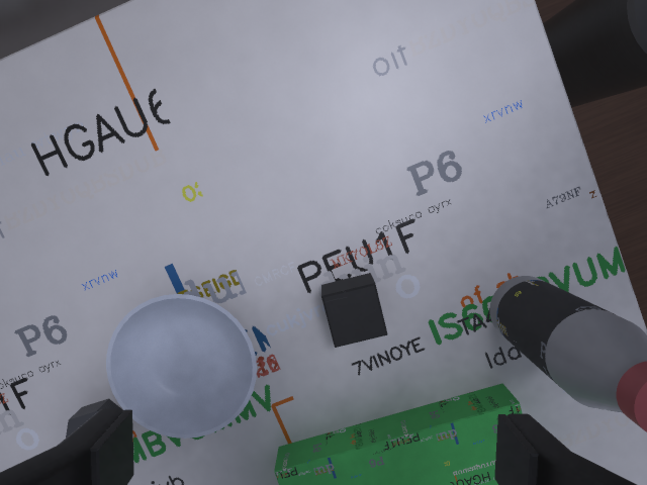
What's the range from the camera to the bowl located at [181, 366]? About 36.2 cm from the camera.
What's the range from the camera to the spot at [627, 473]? About 37.6 cm from the camera.
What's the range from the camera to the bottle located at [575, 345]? About 24.6 cm from the camera.
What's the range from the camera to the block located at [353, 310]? About 32.2 cm from the camera.
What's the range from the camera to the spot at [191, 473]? About 37.8 cm from the camera.
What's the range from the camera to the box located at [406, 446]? About 33.8 cm from the camera.
